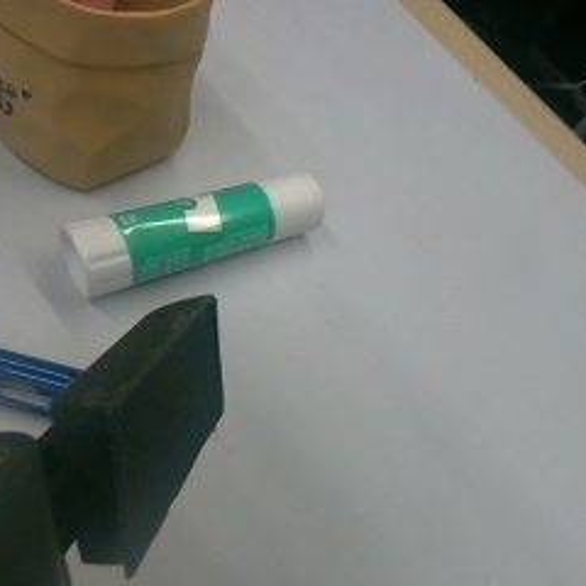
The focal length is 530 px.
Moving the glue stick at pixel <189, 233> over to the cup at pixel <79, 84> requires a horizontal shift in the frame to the left.
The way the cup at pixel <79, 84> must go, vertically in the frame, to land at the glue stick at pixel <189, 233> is down.
